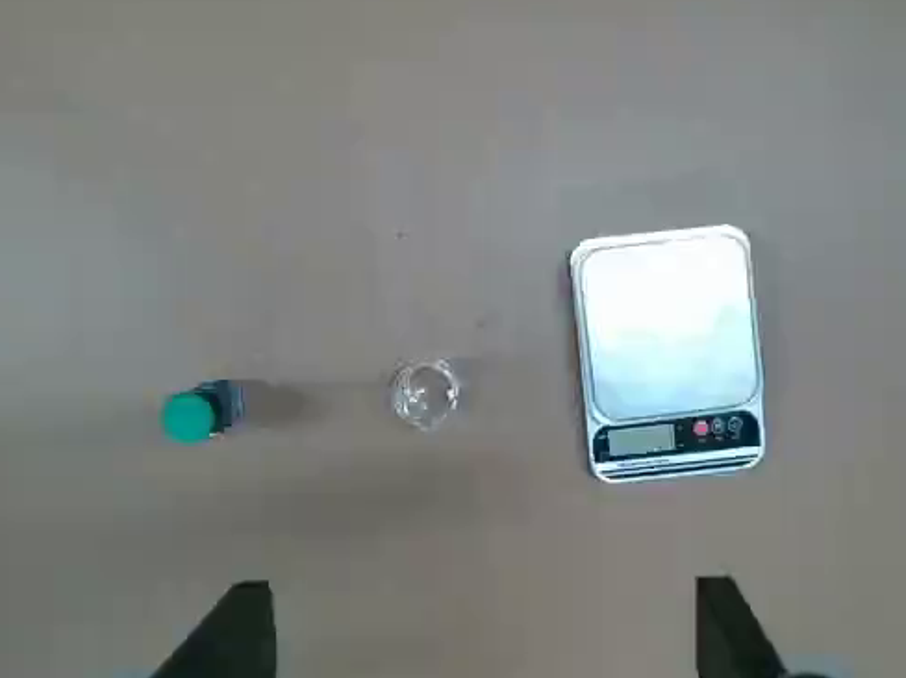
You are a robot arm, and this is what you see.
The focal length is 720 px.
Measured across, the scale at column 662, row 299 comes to 14.5 cm.
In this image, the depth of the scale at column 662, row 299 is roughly 57.3 cm.
